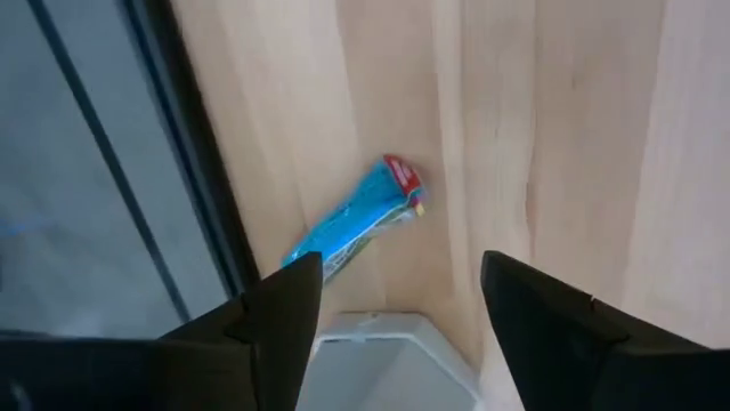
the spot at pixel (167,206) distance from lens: 0.28 m
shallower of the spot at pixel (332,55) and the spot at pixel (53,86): the spot at pixel (332,55)
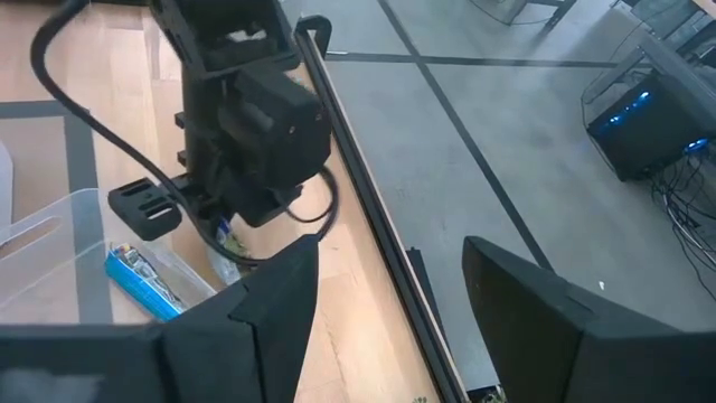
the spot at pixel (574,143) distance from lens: 2.33 m
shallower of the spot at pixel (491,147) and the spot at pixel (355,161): the spot at pixel (355,161)
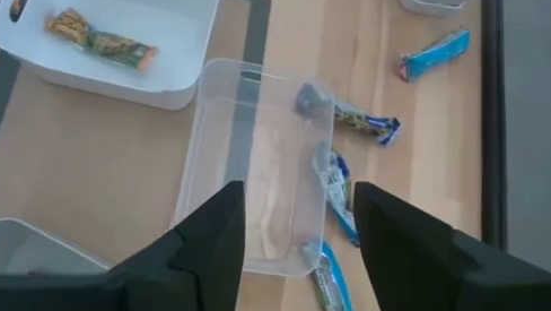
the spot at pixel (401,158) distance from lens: 0.47 m
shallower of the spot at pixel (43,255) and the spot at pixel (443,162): the spot at pixel (43,255)
